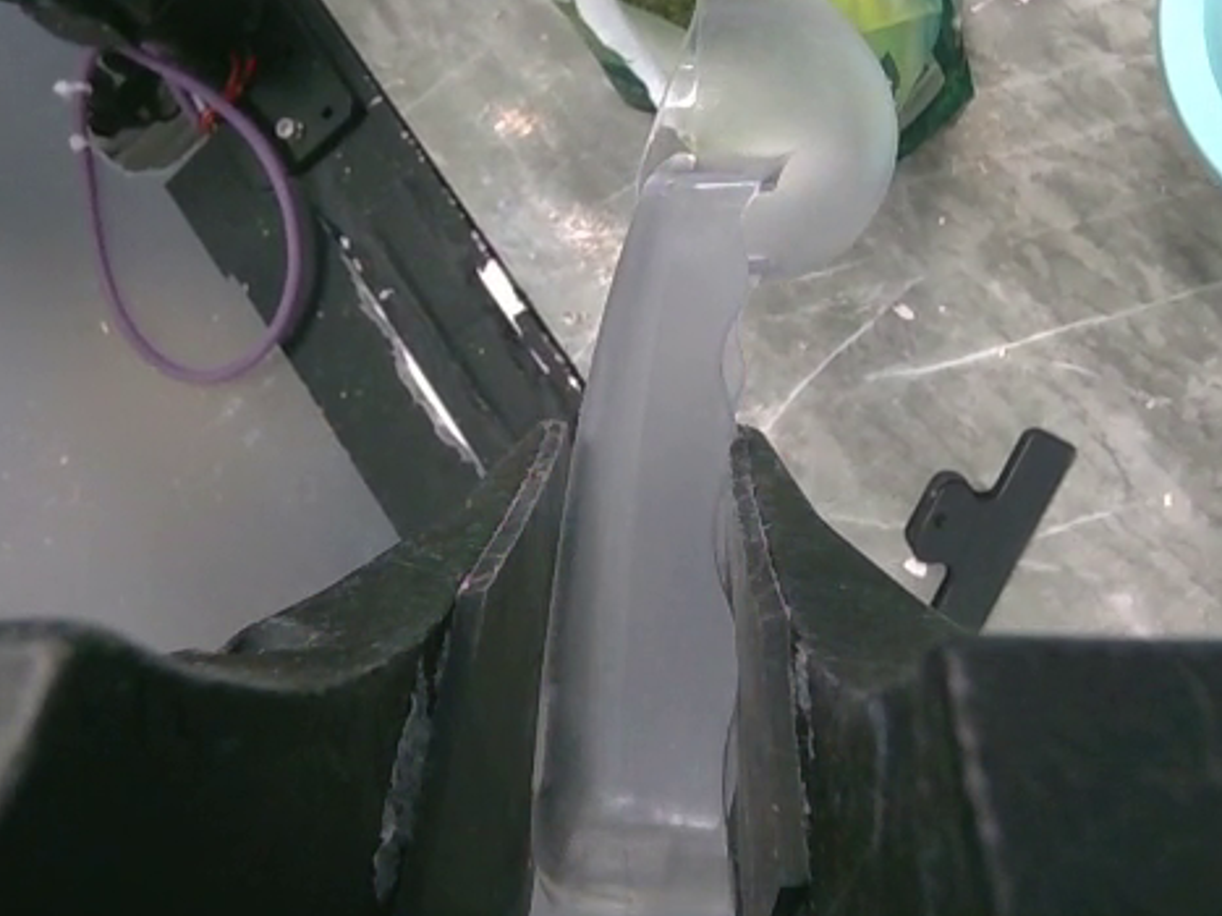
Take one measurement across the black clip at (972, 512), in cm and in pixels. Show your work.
Actual size ≈ 4.5 cm
Endpoints: (926, 487), (1027, 542)
Apparent size = √((1027 − 926)² + (542 − 487)²) = 115 px
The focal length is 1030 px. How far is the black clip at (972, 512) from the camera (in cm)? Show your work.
Depth = focal length × actual size / apparent size = 1030 × 4.5 / 115 = 40.3 cm
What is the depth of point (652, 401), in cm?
14.6
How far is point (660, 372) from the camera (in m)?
0.149
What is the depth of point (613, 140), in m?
0.479
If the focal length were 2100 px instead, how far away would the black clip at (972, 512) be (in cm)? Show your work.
Depth = focal length × actual size / apparent size = 2100 × 4.5 / 115 = 82.2 cm
